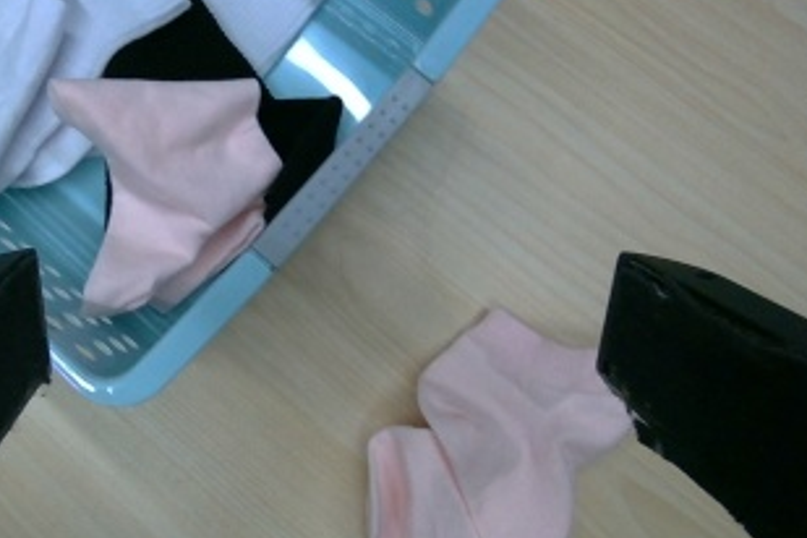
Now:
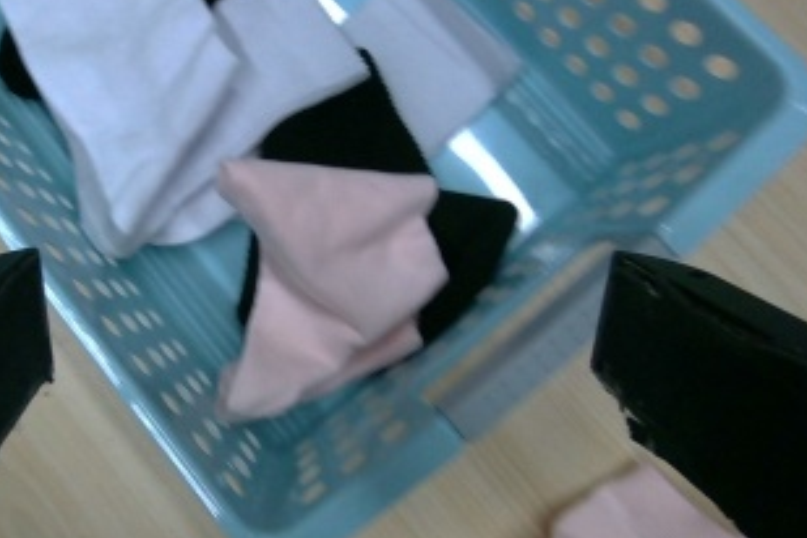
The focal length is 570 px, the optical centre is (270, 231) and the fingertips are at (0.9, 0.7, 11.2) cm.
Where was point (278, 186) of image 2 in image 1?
[105, 99]
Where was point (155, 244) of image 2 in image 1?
[22, 186]
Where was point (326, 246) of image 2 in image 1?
[158, 146]
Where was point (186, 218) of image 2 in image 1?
[48, 158]
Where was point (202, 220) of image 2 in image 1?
[63, 158]
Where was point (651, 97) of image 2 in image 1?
out of view
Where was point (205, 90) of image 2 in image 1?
[40, 34]
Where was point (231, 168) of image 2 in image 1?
[58, 86]
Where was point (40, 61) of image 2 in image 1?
out of view
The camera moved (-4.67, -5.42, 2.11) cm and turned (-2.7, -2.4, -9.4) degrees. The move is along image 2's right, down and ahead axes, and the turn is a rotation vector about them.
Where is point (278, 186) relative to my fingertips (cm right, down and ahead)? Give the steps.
In image 1: (105, 99)
Lens distortion: small
Without the rotation = (105, 99) rotated by (2.7, 2.4, 9.4) degrees = (154, 49)
Shift in y = 49 - 186 = -137 px
Pixels from centre = 49 - 231 = -182 px
Depth = (focal length * move down - pixels from centre * move ahead) / shift = (570 * (-5.42) - (-182) * 2.11) / (-137) = (-3089.4 - (-384.02)) / (-137) = -2705.38 / (-137) = 19.7 cm
Right of the camera = (x - centre x) * depth / focal length = (278 - 270) * 19.7 / 570 = 0.3 cm
Down from the camera = (y - centre y) * depth / focal length = (186 - 231) * 19.7 / 570 = -1.6 cm
From the fingertips = (right, down, depth) - fingertips = (0.3, -1.6, 19.7) - (0.9, 0.7, 11.2) = (-0.6, -2.3, 8.5) cm
Between the fingers? no
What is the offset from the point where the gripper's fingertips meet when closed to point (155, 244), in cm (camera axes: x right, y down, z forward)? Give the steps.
In image 1: (22, 186)
Lens distortion: small
Without the rotation = (22, 186) rotated by (2.7, 2.4, 9.4) degrees = (61, 122)
Shift in y = 122 - 244 = -122 px
Pixels from centre = 122 - 231 = -109 px
Depth = (focal length * move down - pixels from centre * move ahead) / shift = (570 * (-5.42) - (-109) * 2.11) / (-122) = (-3089.4 - (-229.99)) / (-122) = -2859.41 / (-122) = 23.4 cm
Right of the camera = (x - centre x) * depth / focal length = (155 - 270) * 23.4 / 570 = -4.7 cm
Down from the camera = (y - centre y) * depth / focal length = (244 - 231) * 23.4 / 570 = 0.5 cm
From the fingertips = (right, down, depth) - fingertips = (-4.7, 0.5, 23.4) - (0.9, 0.7, 11.2) = (-5.6, -0.2, 12.2) cm
Between the fingers? no
